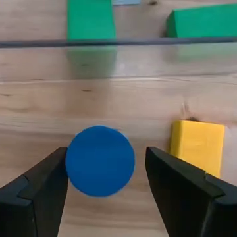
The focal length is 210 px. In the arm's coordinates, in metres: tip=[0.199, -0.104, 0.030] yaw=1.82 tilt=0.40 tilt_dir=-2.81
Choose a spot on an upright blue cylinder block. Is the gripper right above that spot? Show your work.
Upright blue cylinder block: at (100, 161)
Where the gripper would land: (110, 155)
Offset right in the picture ≈ -0.005 m
Offset up in the picture ≈ -0.001 m
Picture right, in the arm's axes = (cos(yaw), sin(yaw)) = (cos(1.82), sin(1.82)) = (-0.247, 0.969)
Picture up, in the arm's axes = (-sin(yaw), cos(yaw)) = (-0.969, -0.247)
Move = offset right × picture right + offset up × picture up = -0.005 × (-0.247, 0.969) + (-0.001) × (-0.969, -0.247) = (0.002, -0.005) m
Goal = tip + move = (0.199, -0.104) + (0.002, -0.005) = (0.201, -0.109) m
Distance to move = √(0.002² + (-0.005)²) = 0.005 m
Lined up (within 0.02 m)? 0.005 < 0.02, so yes
